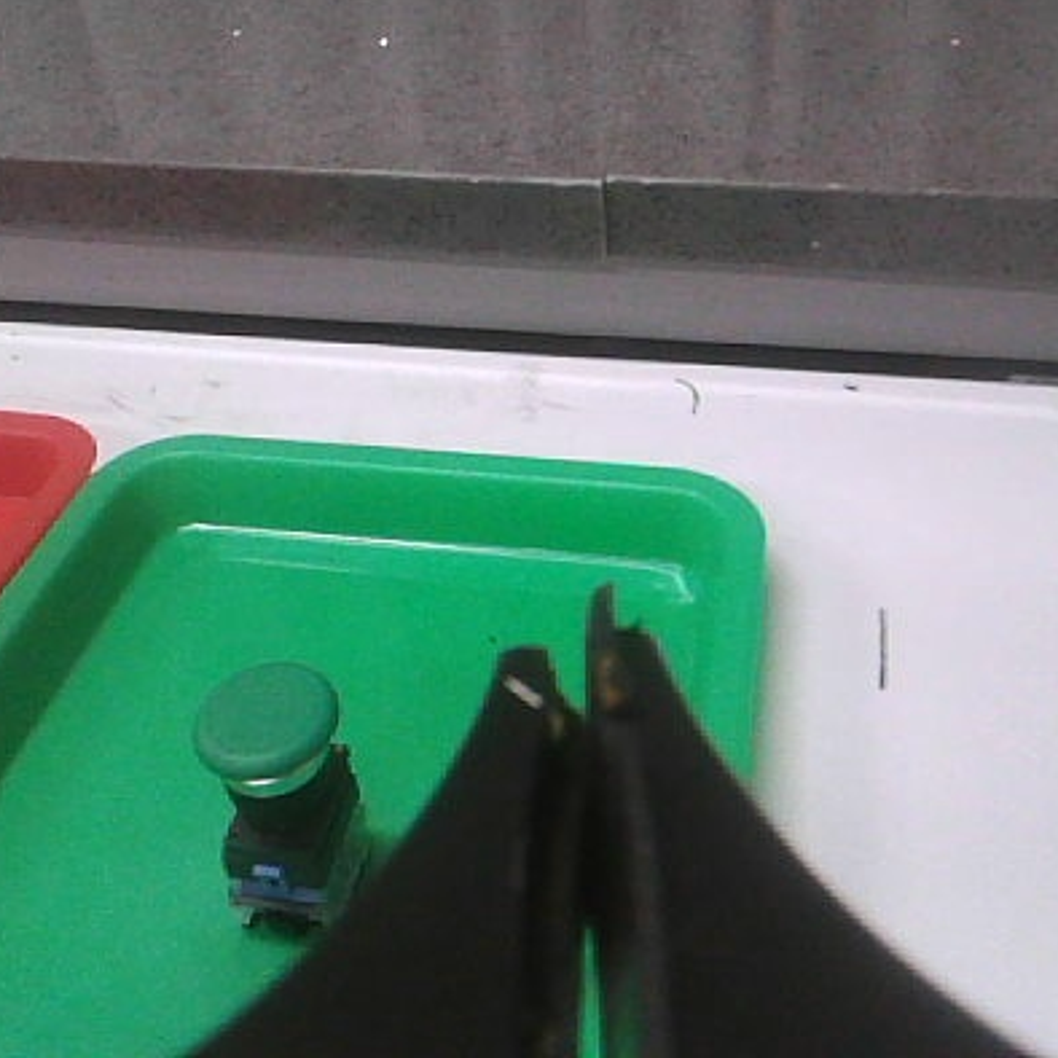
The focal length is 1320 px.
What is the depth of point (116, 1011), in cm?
36.0
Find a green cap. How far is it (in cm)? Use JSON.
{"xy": [269, 720], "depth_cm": 34.5}
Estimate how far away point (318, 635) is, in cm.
47.6
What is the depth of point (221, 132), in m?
0.62
